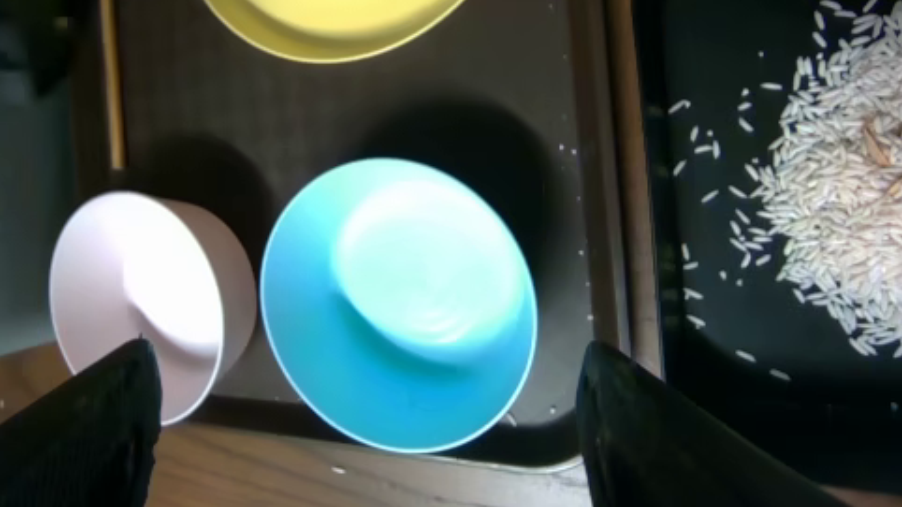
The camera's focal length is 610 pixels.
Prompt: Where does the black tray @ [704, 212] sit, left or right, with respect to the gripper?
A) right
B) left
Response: A

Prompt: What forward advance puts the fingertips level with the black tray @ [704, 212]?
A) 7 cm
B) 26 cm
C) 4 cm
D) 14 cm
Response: D

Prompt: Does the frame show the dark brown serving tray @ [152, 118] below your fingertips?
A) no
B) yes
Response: A

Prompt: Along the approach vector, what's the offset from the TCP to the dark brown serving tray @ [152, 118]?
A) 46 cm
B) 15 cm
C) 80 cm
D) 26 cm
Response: D

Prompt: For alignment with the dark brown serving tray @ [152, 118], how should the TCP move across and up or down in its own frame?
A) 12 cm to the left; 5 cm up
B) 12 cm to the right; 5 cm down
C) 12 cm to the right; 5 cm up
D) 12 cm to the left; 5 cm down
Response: D

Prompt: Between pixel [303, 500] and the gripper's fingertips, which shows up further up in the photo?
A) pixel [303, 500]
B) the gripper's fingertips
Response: B

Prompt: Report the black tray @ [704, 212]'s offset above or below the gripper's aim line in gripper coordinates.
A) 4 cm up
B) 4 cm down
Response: B

